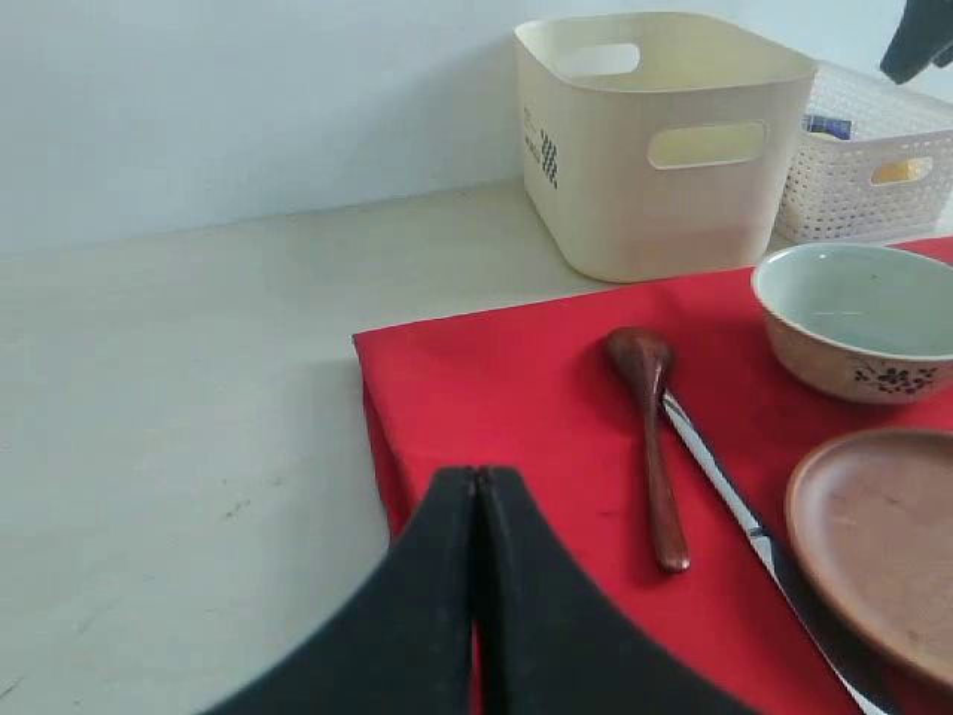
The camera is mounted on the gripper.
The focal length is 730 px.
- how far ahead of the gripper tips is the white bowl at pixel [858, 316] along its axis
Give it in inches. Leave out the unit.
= 13.0
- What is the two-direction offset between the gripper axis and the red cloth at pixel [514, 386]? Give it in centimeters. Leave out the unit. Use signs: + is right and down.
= [+2.2, +11.2]
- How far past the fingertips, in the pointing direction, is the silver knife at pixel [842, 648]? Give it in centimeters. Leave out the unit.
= 12.7
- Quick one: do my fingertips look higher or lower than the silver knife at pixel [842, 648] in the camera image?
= Higher
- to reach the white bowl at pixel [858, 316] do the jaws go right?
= Yep
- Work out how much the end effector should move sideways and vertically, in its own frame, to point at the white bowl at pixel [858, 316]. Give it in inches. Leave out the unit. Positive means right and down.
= [+9.3, +3.3]
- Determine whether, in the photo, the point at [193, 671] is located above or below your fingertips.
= Below
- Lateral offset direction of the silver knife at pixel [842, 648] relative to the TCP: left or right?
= right
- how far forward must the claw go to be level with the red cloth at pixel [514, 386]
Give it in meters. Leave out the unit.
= 0.287
